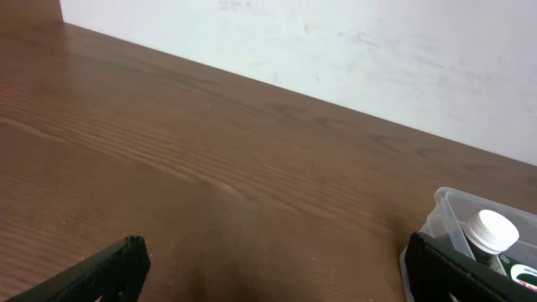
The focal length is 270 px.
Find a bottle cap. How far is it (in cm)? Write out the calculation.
Position in the image: (491, 231)
Edge pixels: (476, 246), (505, 218)
Size in pixels = √((505 − 476)² + (246 − 218)²) = 40 px
Real size ≈ 3.3 cm
Distance = focal length × real size ÷ size in pixels = 270 × 3.3 ÷ 40 = 22.3 cm
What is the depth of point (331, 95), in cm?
59.9
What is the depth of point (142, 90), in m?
0.464
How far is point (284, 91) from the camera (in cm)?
59.9
